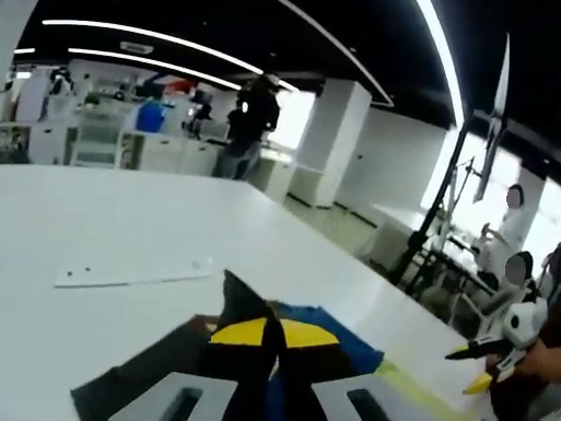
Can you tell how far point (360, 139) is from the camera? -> 480 cm
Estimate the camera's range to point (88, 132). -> 135 cm
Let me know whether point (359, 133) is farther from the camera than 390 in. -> no
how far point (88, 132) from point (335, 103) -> 398 cm
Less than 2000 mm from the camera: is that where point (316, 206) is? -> no
